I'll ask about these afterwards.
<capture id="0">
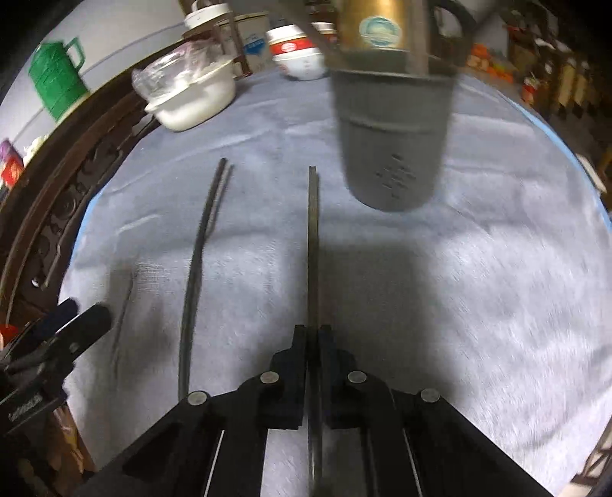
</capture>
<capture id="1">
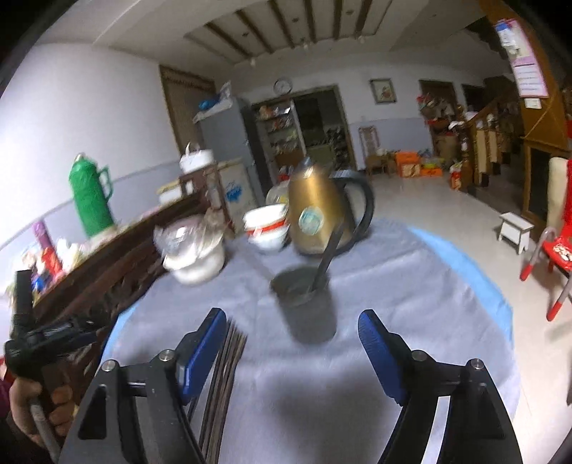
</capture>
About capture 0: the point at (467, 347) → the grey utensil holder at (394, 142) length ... 12.0 cm
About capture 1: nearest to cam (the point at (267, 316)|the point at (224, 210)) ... the point at (267, 316)
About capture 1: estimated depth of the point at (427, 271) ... 36.1 cm
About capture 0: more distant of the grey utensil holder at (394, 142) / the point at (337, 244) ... the point at (337, 244)
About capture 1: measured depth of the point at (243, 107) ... 252.3 cm
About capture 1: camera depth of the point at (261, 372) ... 27.6 cm
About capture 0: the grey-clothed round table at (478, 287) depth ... 11.8 cm
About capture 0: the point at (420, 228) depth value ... 14.4 cm
